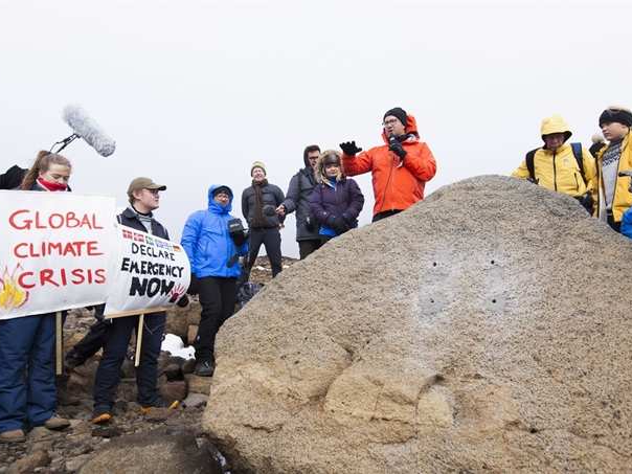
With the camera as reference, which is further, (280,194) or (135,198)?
(280,194)

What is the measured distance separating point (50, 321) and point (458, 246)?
132 inches

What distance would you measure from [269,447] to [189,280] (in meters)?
2.80

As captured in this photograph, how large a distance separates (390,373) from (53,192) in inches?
127

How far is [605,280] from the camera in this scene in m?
2.98

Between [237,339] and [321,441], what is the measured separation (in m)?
0.94

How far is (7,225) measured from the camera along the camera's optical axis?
156 inches

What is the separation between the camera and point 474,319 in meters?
2.96

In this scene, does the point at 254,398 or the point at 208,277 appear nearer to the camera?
the point at 254,398

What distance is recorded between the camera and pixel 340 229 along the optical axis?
5790 millimetres

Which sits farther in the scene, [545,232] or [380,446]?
[545,232]

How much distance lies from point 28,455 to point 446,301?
313cm

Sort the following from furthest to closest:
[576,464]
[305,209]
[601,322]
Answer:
[305,209] > [601,322] > [576,464]

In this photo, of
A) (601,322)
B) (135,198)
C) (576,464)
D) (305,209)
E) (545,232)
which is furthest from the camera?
(305,209)

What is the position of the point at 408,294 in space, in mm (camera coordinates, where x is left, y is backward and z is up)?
(-598, -3204, -372)

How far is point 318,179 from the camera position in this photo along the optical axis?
6207 mm

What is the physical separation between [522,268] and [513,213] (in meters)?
0.49

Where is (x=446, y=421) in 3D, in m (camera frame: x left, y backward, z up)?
(-0.68, -2.57, -0.96)

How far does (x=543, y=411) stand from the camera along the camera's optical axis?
8.19 feet

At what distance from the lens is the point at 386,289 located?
328 cm

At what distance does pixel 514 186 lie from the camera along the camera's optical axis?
3.73 meters

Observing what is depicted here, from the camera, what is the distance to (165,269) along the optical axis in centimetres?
486

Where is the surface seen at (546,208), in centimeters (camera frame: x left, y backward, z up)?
(-163, -350, 20)
